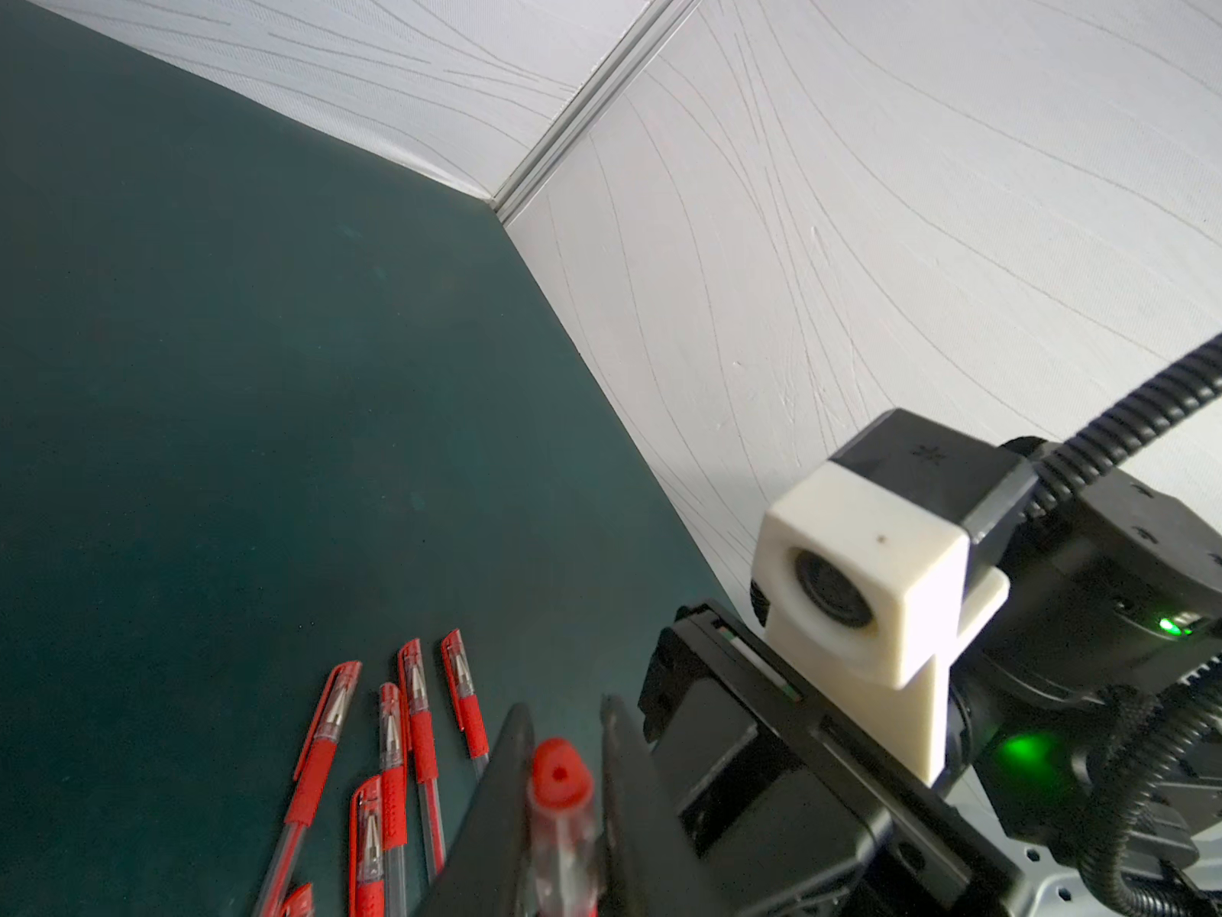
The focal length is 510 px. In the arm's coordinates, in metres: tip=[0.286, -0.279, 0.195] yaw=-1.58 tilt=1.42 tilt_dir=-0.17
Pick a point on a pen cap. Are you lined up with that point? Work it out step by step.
Pen cap: at (562, 788)
Where the gripper would land if it went straight down: (200, 905)
Offset right in the picture: about -0.012 m, ignoring height (the point only appears right of the landing spot because of the viewpoint)
Offset up in the picture: about -0.014 m, ignoring height (the point only appears above the landing spot because of the viewpoint)
Picture right, in the arm's axes = (cos(yaw), sin(yaw)) = (cos(-1.58), sin(-1.58)) = (-0.009, -1.000)
Picture up, in the arm's axes = (-sin(yaw), cos(yaw)) = (1.000, -0.009)
Move = offset right * picture right + offset up * picture up = -0.012 * (-0.009, -1.000) + (-0.014) * (1.000, -0.009) = (-0.014, 0.012) m
New position = tip + move = (0.286, -0.279) + (-0.014, 0.012) = (0.272, -0.267) m
Distance to move = sqrt((-0.014)^2 + 0.012^2) = 0.018 m
Lined up (within 0.02 m)? 0.018 < 0.02, so yes
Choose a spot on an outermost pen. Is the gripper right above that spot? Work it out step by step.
Outermost pen: at (318, 753)
Where the gripper would land if it went straight down: (200, 905)
Offset right in the picture: about 0.021 m
Offset up in the picture: about 0.049 m
Picture right, in the arm's axes = (cos(yaw), sin(yaw)) = (cos(-1.58), sin(-1.58)) = (-0.009, -1.000)
Picture up, in the arm's axes = (-sin(yaw), cos(yaw)) = (1.000, -0.009)
Move = offset right * picture right + offset up * picture up = 0.021 * (-0.009, -1.000) + 0.049 * (1.000, -0.009) = (0.049, -0.021) m
New position = tip + move = (0.286, -0.279) + (0.049, -0.021) = (0.335, -0.300) m
Distance to move = sqrt(0.049^2 + (-0.021)^2) = 0.053 m
Lined up (within 0.02 m)? 0.053 >= 0.02, so no
